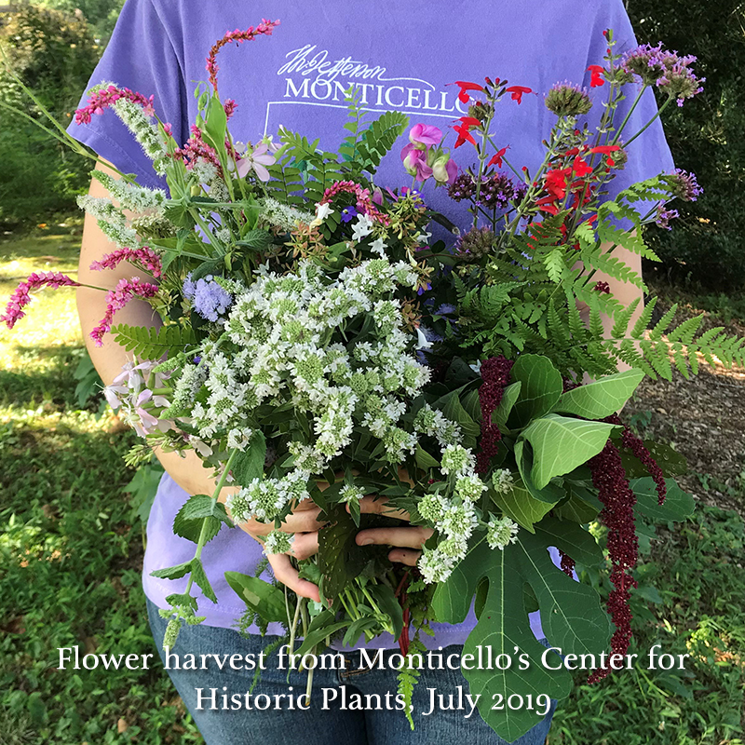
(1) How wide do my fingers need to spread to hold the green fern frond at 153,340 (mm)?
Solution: 26 mm
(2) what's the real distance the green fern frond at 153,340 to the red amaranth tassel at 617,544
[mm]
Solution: 418 mm
